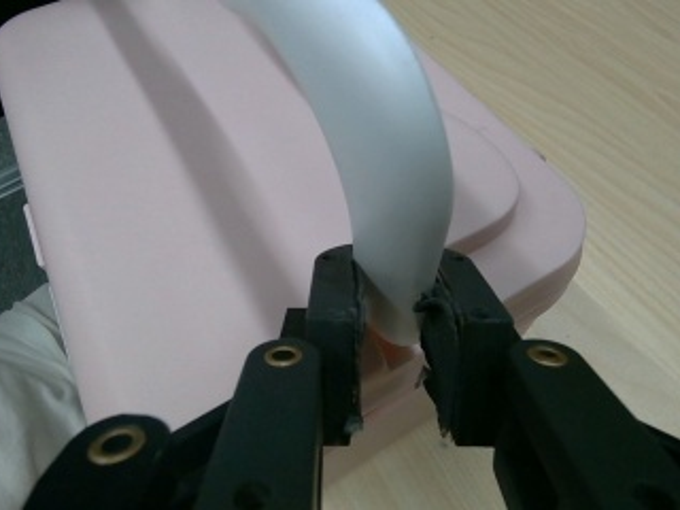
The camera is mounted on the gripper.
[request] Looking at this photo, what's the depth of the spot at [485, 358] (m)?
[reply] About 0.075 m
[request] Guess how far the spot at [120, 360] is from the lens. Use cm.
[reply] About 12.5 cm
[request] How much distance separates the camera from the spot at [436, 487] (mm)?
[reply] About 240 mm
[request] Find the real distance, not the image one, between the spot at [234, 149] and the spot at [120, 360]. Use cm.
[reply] About 8.7 cm
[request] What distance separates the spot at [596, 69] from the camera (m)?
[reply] About 0.362 m
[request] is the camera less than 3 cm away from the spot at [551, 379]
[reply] No
